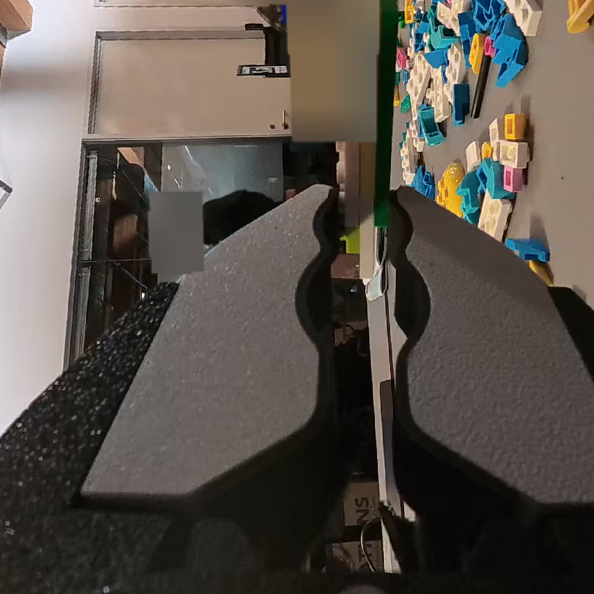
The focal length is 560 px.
### What's the camera depth reading for the spot at pixel (x=27, y=213)? Tell me briefly.
Close to 423 cm.

### What's the camera depth reading for the spot at pixel (x=165, y=102)? Tell me briefly.
Close to 442 cm.

### What's the camera depth reading for the spot at pixel (x=13, y=172)? Tell me briefly.
Close to 429 cm.

### What's the camera depth reading for the spot at pixel (x=215, y=61)? Tell me briefly.
Close to 449 cm.

### What's the camera depth reading for the spot at pixel (x=278, y=439)? Tell me briefly.
Close to 7 cm.

